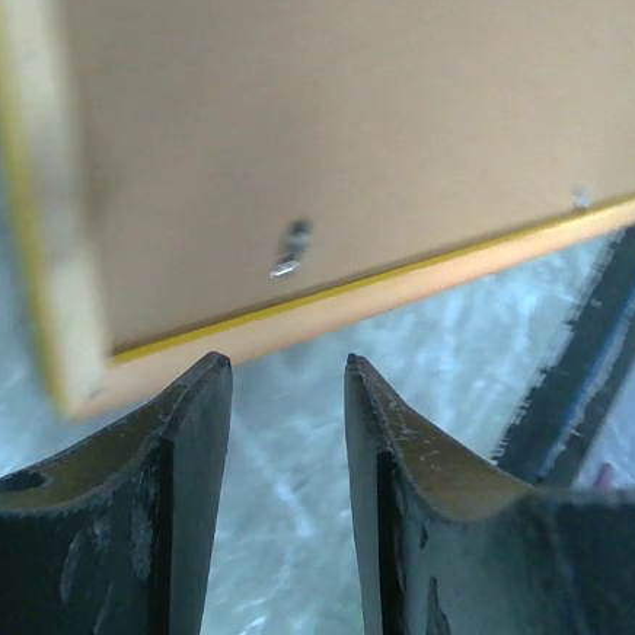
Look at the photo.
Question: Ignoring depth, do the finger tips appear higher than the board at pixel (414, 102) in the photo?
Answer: No

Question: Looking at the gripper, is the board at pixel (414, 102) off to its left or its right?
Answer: Right

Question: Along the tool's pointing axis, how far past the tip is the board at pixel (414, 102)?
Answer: 6.0 inches

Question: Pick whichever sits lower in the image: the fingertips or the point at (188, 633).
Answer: The point at (188, 633)

